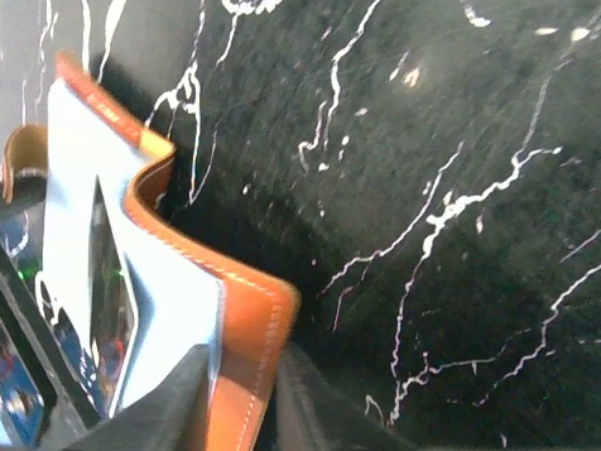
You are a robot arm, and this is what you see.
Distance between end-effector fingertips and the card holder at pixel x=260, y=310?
The gap is 2.2 cm.
